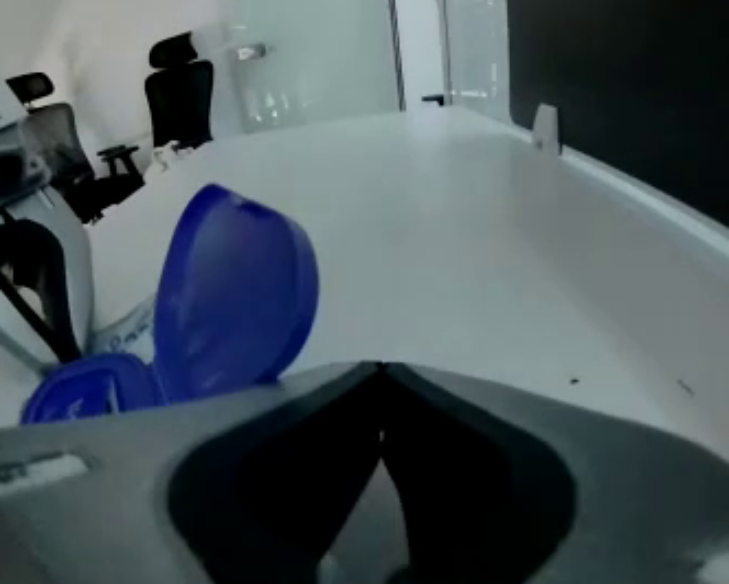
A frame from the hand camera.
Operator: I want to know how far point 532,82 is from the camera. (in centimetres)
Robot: 30.7
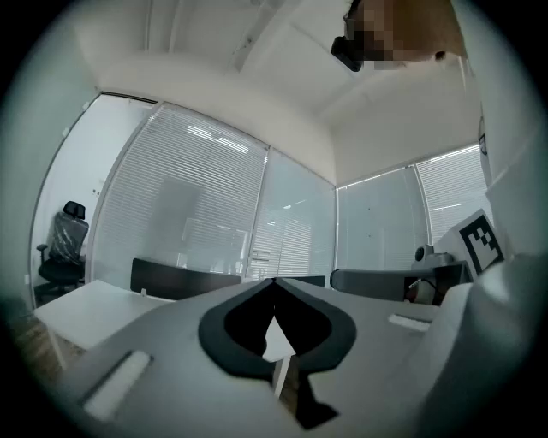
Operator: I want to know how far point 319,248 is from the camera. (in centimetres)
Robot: 149.9
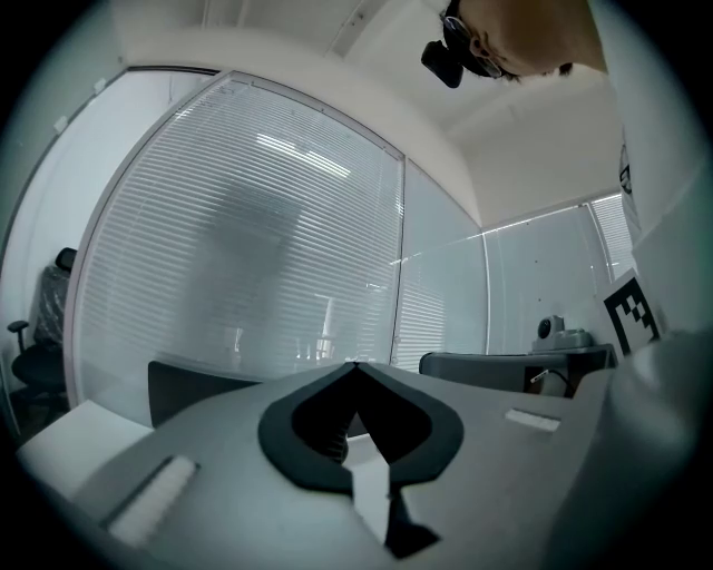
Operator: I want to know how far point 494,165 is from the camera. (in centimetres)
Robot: 142.0
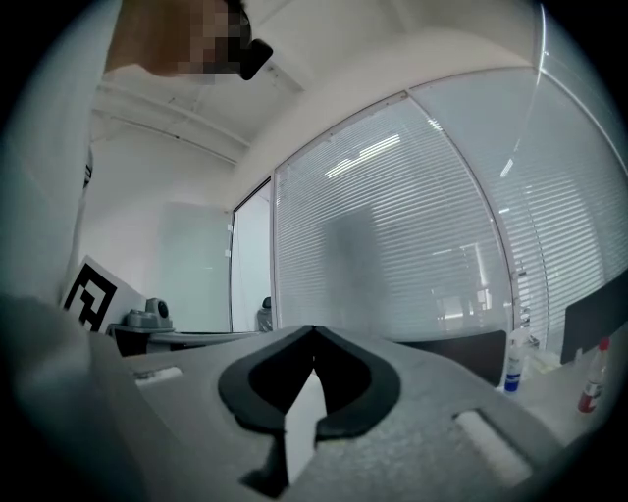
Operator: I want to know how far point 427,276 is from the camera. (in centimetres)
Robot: 48.3
